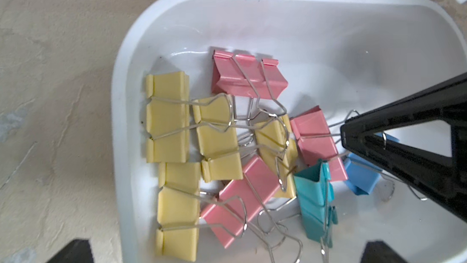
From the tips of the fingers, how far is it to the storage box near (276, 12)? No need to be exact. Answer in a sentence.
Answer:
Distance is 122 mm.
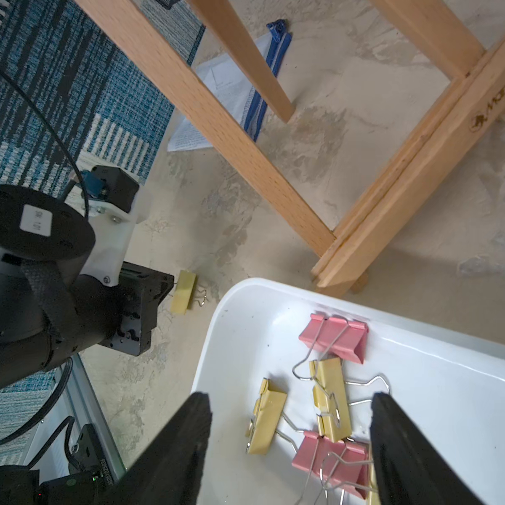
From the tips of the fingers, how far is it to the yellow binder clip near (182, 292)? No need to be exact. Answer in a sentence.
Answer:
Distance is 309 mm.
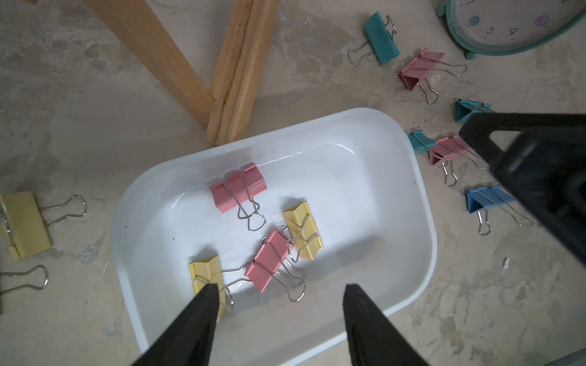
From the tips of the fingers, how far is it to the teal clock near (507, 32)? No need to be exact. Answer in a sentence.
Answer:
Distance is 362 mm.
